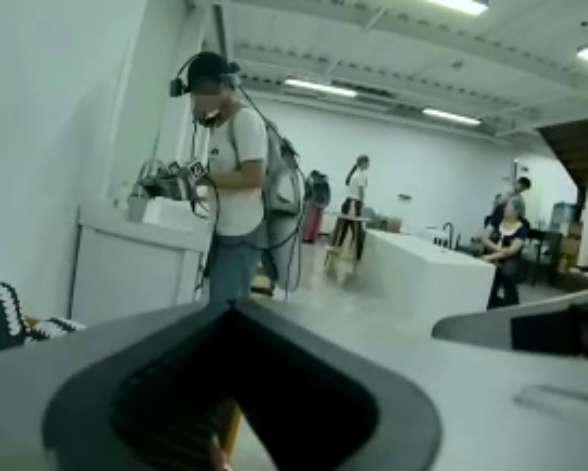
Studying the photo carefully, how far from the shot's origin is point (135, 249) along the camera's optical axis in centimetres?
109.9

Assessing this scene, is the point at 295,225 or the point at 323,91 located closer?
the point at 295,225

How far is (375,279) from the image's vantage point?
3554mm

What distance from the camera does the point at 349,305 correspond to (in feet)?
9.883

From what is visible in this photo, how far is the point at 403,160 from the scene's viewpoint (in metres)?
4.127

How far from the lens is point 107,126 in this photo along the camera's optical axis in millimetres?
1089

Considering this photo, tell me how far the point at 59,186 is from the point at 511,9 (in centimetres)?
351.6

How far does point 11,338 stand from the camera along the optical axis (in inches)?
24.22

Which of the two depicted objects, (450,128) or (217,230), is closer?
(217,230)

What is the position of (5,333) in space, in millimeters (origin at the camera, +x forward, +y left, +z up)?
(596, 635, -278)

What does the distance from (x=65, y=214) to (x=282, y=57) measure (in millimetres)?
3344

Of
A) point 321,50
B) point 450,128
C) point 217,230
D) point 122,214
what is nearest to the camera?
point 122,214

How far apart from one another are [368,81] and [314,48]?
76.8 centimetres

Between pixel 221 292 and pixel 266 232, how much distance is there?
1.041 ft

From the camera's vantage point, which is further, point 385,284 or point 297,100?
point 297,100

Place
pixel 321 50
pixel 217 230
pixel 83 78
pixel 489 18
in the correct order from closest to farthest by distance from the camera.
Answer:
1. pixel 83 78
2. pixel 217 230
3. pixel 489 18
4. pixel 321 50

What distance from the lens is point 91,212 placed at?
3.412 ft

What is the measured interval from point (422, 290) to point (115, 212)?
8.012ft

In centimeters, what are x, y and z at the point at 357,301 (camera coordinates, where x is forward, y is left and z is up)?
(315.3, -58.2, -60.8)

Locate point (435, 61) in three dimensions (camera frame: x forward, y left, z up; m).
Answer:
(3.363, -1.722, 1.877)

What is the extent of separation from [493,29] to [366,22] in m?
1.310

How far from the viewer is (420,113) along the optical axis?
4.023 meters

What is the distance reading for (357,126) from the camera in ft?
12.971
